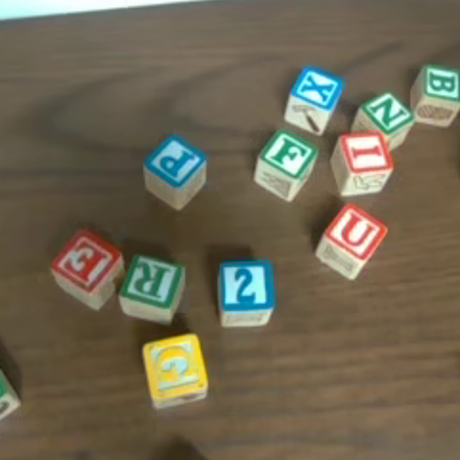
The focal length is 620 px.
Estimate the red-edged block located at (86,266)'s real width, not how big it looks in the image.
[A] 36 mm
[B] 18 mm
A
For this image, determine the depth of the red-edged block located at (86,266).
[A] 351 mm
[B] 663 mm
A
